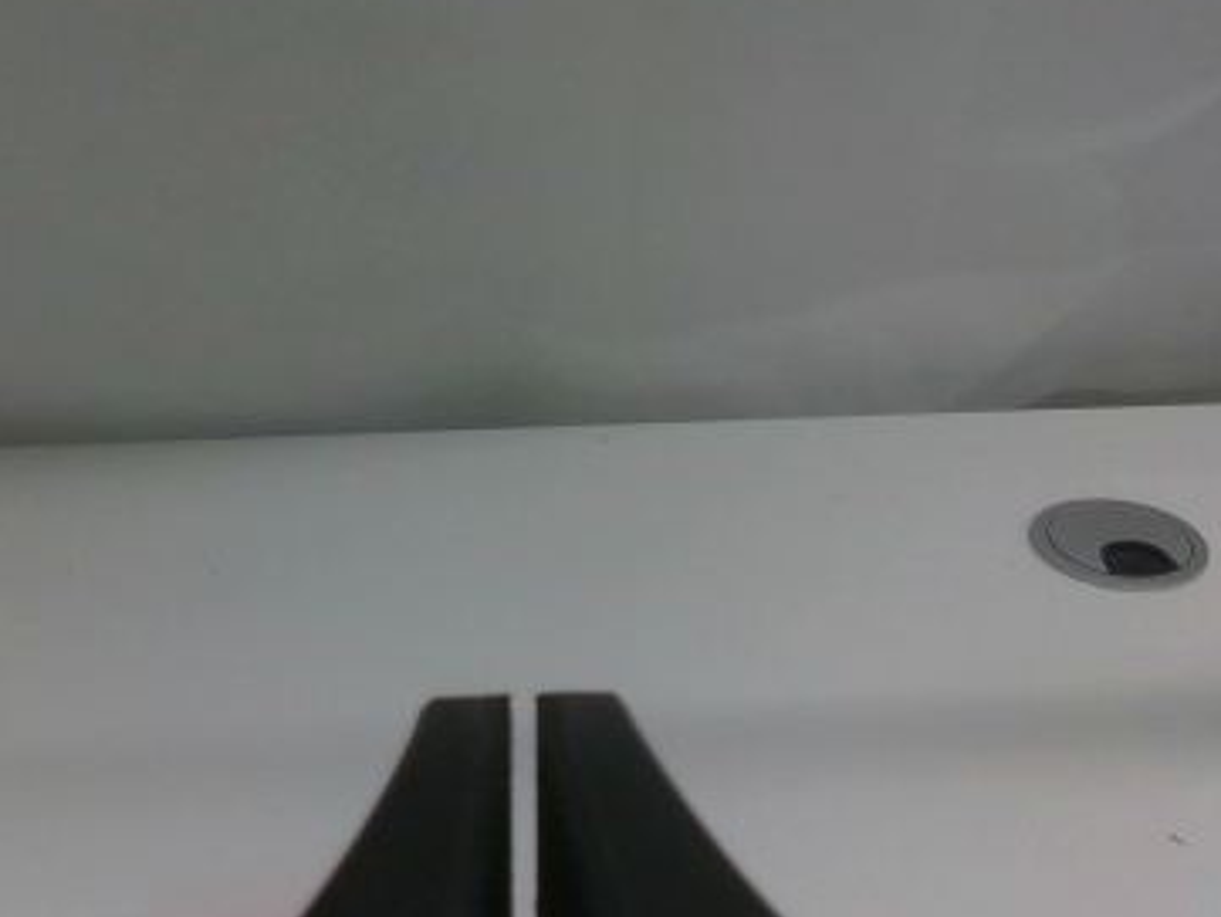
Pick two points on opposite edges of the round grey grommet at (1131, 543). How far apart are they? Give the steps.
Actual span ≈ 5.6 cm
Edges: (1033, 543), (1205, 543)
Span in the image = 1205 - 1033 = 172 px
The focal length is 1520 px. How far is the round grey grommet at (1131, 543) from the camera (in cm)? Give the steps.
Depth = focal length · actual span / span in the image = 1520 · 5.6 / 172 = 49.5 cm
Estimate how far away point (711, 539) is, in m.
0.525
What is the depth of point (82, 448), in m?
0.613
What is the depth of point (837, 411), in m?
0.631
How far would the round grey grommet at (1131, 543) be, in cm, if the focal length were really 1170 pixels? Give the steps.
Depth = focal length · actual span / span in the image = 1170 · 5.6 / 172 = 38.1 cm
